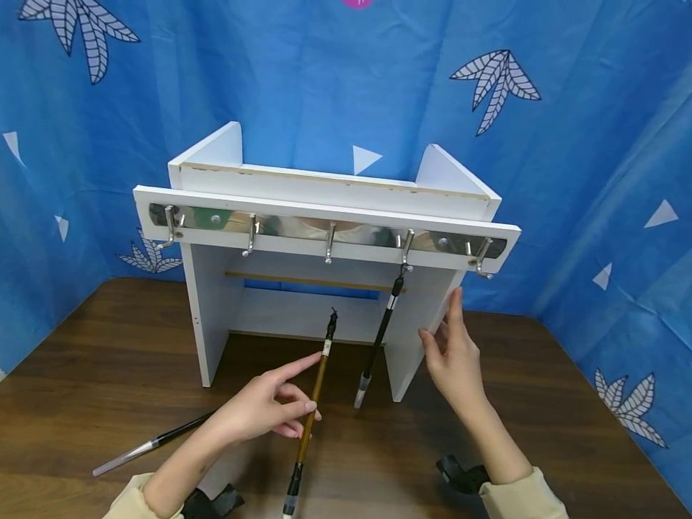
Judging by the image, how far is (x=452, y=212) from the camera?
13.32 inches

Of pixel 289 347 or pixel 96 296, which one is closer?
pixel 289 347

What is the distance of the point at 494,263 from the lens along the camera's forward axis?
14.40 inches

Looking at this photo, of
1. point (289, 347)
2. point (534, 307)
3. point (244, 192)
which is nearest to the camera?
point (244, 192)

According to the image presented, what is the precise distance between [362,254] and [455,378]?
20.4 centimetres

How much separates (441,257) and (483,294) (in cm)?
45.2

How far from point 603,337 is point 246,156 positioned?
29.08 inches

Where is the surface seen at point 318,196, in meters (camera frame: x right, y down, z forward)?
(-0.027, -0.068, 0.320)

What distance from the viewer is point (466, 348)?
1.338 feet

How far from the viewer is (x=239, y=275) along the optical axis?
0.542m

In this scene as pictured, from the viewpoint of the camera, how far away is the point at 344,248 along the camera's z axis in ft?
1.141

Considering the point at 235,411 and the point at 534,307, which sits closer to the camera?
the point at 235,411

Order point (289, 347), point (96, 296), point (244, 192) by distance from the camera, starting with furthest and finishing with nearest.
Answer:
point (96, 296) > point (289, 347) > point (244, 192)

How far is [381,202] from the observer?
32.7cm

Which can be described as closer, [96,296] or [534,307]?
[96,296]

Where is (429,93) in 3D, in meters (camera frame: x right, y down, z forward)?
(0.128, -0.286, 0.526)

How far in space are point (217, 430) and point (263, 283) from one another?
17.19 inches

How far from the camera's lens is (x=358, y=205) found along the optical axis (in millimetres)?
327

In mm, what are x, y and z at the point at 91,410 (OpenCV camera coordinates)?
(-374, 247, 461)

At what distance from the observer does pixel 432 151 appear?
520 mm

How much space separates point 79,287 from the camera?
1.923ft

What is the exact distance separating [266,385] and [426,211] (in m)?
0.268

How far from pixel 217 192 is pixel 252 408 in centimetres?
24.6
